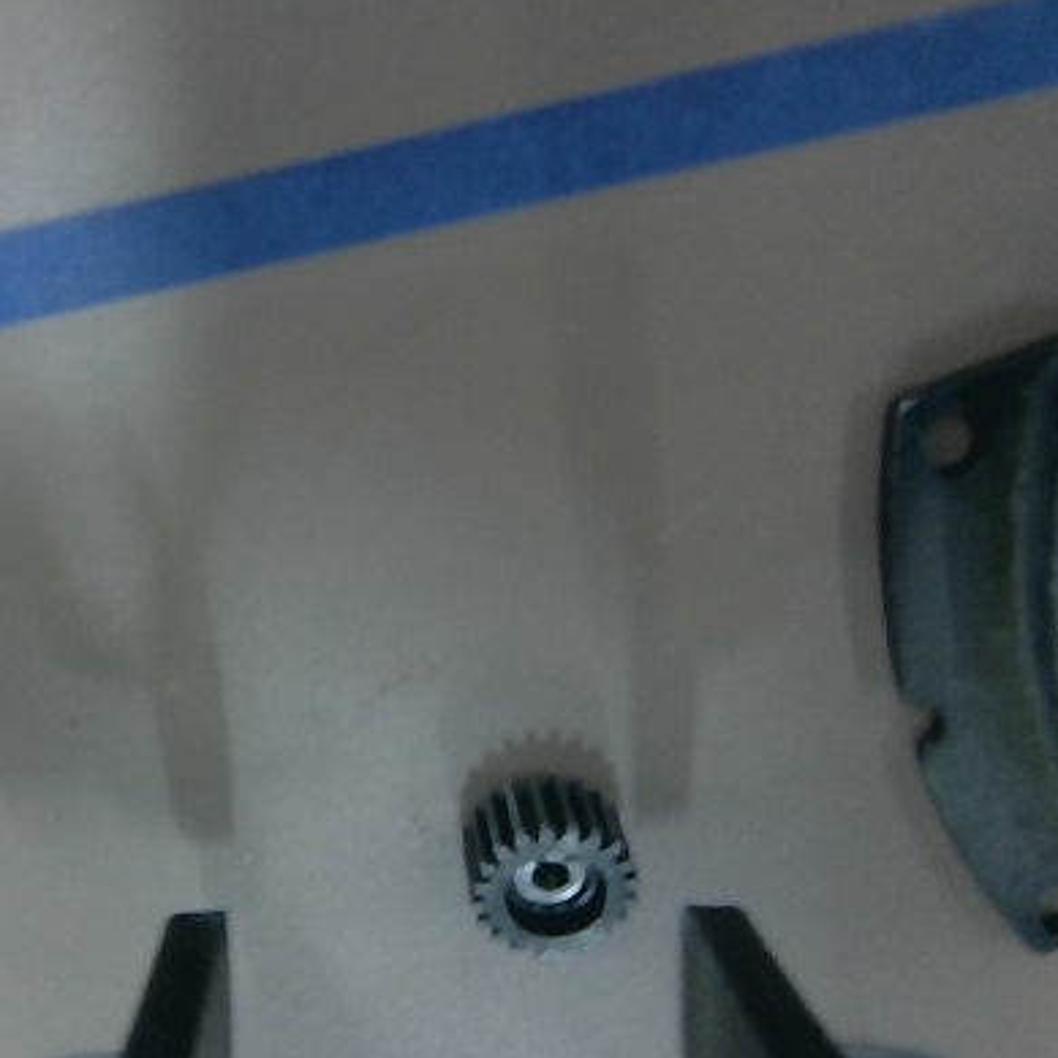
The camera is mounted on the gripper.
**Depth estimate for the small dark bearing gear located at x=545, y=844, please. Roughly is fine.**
0.16 m

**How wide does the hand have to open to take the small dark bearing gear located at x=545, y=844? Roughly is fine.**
0.02 m

